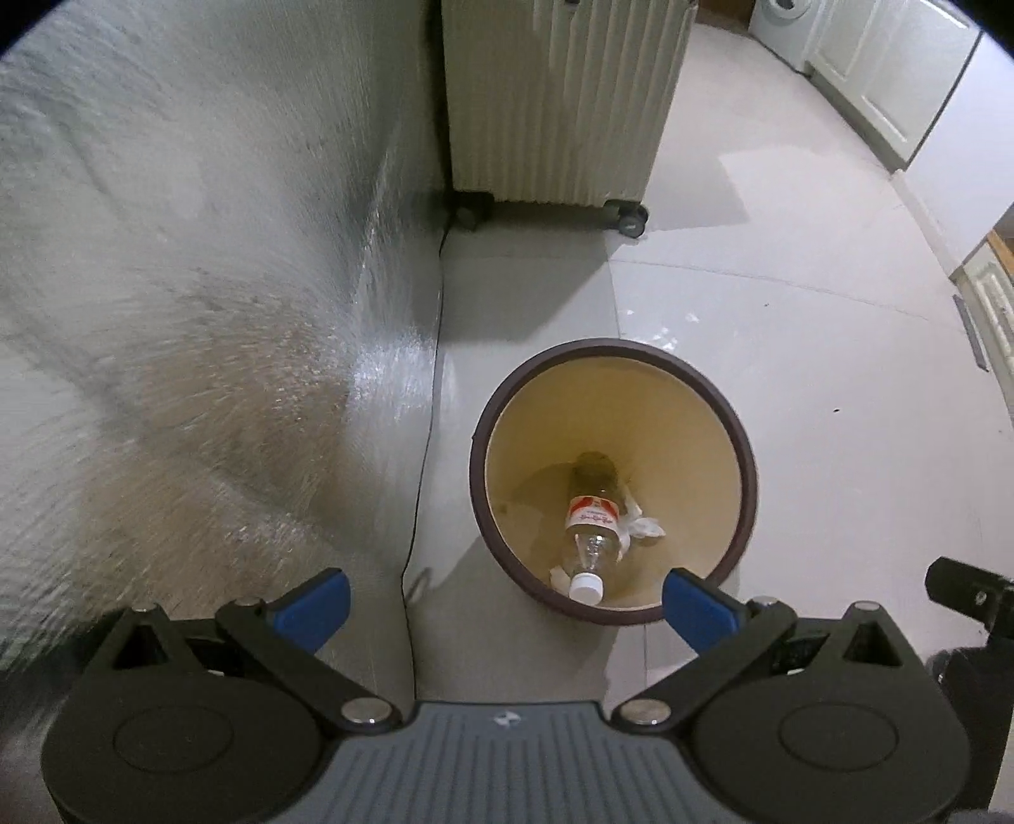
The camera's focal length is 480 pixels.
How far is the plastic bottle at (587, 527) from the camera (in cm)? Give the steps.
True size ≈ 5.5 cm
Opposite edges: (565, 525), (618, 531)
Apparent size = √((618 - 565)² + (531 - 525)²) = 53 px
Depth = focal length × true size / apparent size = 480 × 5.5 / 53 = 49.8 cm
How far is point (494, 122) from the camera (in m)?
0.585
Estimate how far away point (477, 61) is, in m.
0.480
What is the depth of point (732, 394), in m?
0.693
